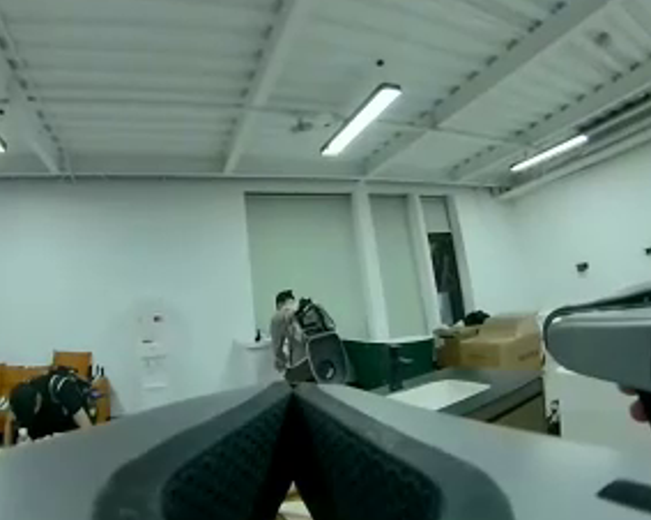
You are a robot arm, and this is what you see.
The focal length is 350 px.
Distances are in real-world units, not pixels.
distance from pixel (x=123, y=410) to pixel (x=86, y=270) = 148 cm
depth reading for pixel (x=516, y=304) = 557 cm
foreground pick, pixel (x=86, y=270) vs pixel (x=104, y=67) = pixel (x=104, y=67)
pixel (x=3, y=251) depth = 272 cm
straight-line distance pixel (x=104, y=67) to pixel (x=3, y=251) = 234 cm
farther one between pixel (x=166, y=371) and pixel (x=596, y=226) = pixel (x=596, y=226)
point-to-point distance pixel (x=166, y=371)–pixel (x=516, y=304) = 531 cm
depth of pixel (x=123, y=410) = 305 cm
